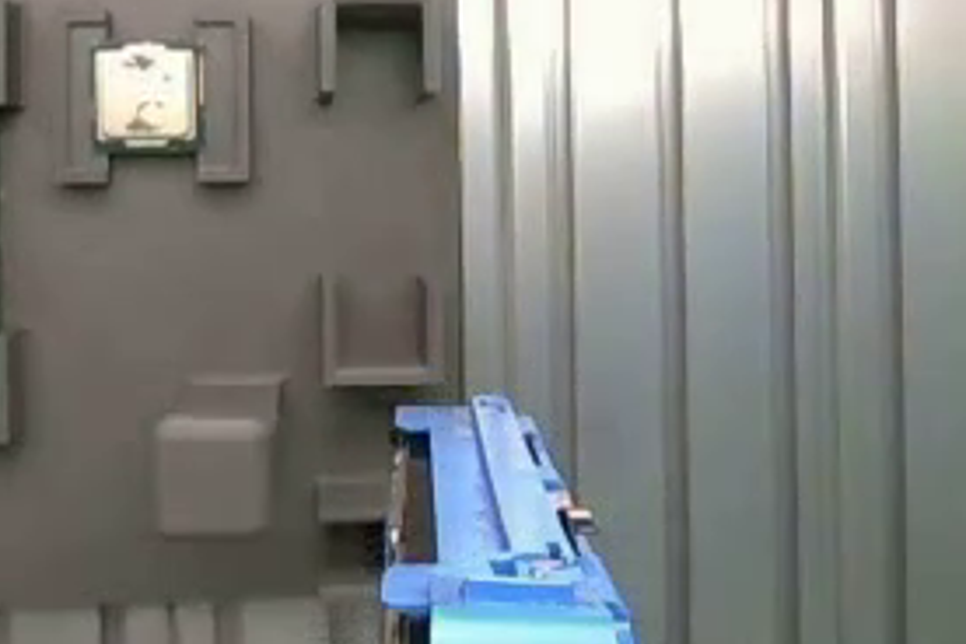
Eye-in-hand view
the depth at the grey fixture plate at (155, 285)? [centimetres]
47.0 cm
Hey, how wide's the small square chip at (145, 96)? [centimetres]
3.3 cm
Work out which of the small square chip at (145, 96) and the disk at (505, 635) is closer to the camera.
the disk
